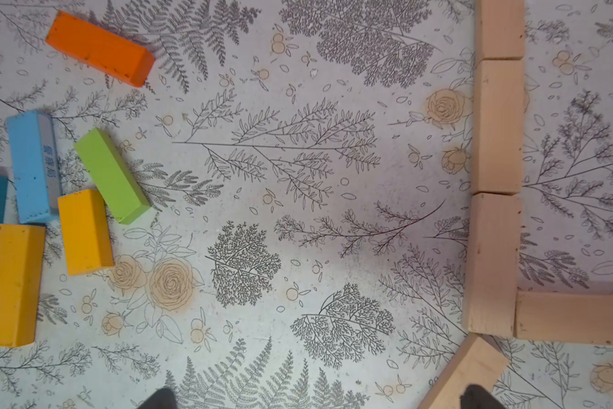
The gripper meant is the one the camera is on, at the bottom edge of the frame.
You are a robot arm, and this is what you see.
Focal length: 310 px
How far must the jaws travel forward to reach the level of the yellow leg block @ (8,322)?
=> 4.9 inches
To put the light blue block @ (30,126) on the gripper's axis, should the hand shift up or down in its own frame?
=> Up
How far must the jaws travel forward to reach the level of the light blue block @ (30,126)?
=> 8.0 inches
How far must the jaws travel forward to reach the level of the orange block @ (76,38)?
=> 9.3 inches
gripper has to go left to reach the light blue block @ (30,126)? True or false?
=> True
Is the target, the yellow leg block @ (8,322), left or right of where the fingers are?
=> Left
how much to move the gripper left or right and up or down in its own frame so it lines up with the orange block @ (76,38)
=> Left 8.1 inches; up 4.2 inches
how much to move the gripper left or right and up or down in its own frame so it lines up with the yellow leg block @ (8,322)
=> Left 9.7 inches; down 3.2 inches
